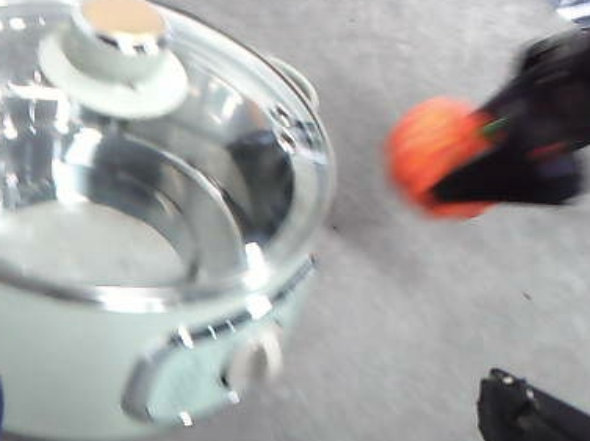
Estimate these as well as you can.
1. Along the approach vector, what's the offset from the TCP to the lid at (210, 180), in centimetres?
33.9 cm
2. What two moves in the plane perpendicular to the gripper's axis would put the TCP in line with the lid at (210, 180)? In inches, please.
left 0.9 in / down 1.9 in
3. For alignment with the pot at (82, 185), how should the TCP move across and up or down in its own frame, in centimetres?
left 11.1 cm / down 5.4 cm
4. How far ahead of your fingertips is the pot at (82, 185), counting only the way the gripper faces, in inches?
13.9 in
